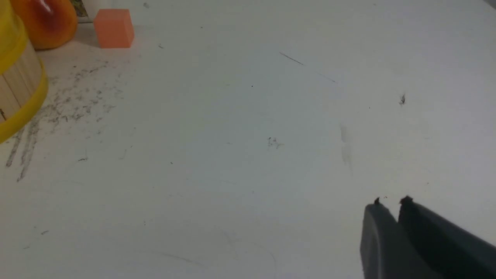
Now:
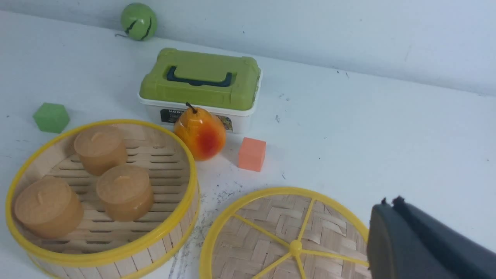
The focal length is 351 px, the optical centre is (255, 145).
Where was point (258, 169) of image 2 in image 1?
[127, 45]
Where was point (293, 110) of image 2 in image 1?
out of view
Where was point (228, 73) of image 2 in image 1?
out of view
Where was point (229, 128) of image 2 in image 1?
[83, 13]
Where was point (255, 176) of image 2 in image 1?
[124, 52]
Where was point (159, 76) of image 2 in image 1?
out of view
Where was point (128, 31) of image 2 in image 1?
out of view
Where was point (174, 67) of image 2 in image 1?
out of view
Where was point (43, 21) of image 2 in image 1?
out of view
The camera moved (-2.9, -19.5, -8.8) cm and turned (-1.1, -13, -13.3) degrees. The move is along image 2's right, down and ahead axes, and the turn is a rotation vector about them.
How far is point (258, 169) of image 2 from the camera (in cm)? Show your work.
Match in image 1: (127, 45)
Lens distortion: small
Without the rotation = (127, 45) rotated by (1.1, 13, 13.3) degrees = (236, 26)
Shift in y = 26 - 169 = -143 px
Pixels from centre = 26 - 145 = -119 px
Depth = (focal length * move down - pixels from centre * move ahead) / shift = (351 * (-19.5) - (-119) * (-8.8)) / (-143) = (-6844.5 - 1047.2) / (-143) = -7891.7 / (-143) = 55.2 cm
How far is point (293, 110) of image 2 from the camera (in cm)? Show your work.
Match in image 1: out of view, so can't triangulate
Depth by eye ≈ 66.6 cm
